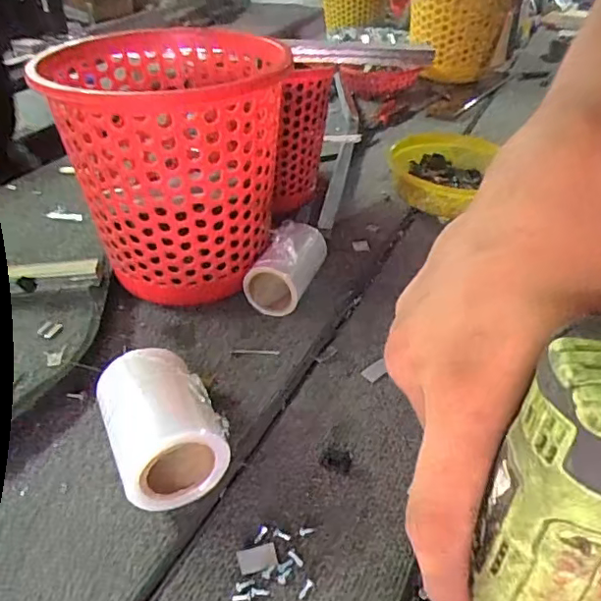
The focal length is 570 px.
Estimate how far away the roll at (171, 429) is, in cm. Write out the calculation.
Endpoints: (141, 348), (189, 504)
Real size ≈ 12.8 cm
Size in the image = √((189 − 141)² + (504 − 348)²) = 163 px
Depth = focal length × real size / size in the image = 570 × 12.8 / 163 = 44.8 cm
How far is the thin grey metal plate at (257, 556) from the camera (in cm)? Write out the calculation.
Endpoints: (238, 565), (276, 553)
Real size ≈ 2.8 cm
Size in the image = √((276 − 238)² + (565 − 553)²) = 40 px
Depth = focal length × real size / size in the image = 570 × 2.8 / 40 = 39.9 cm
